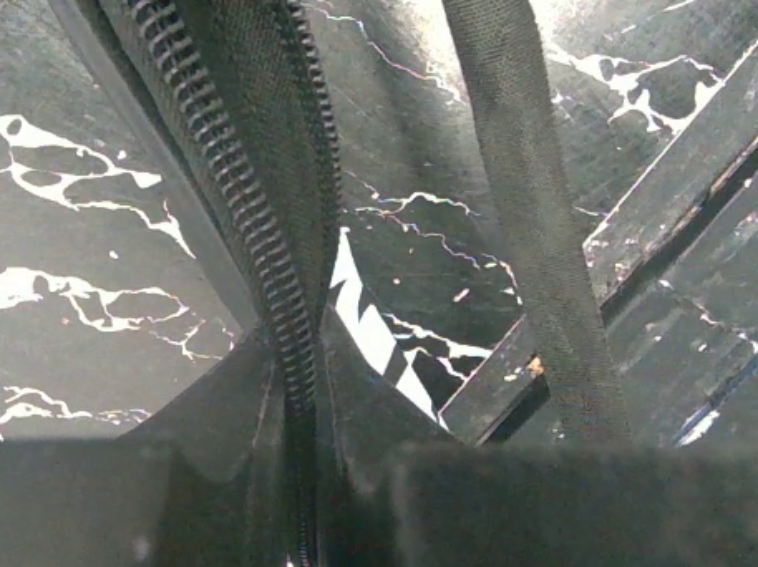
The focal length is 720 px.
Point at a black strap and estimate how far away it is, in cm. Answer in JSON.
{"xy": [581, 367], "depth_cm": 28.4}
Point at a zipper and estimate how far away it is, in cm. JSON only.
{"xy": [141, 5], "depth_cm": 8.8}
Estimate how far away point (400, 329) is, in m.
0.285
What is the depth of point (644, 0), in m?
0.238
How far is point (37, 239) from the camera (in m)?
0.265
